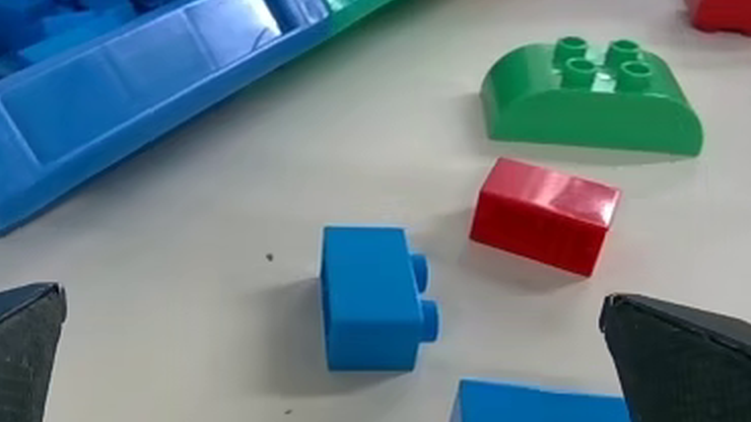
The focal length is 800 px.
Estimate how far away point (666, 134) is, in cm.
23.5
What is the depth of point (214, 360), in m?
0.172
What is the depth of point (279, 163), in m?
0.231
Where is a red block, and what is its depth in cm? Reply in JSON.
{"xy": [538, 214], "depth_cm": 19.4}
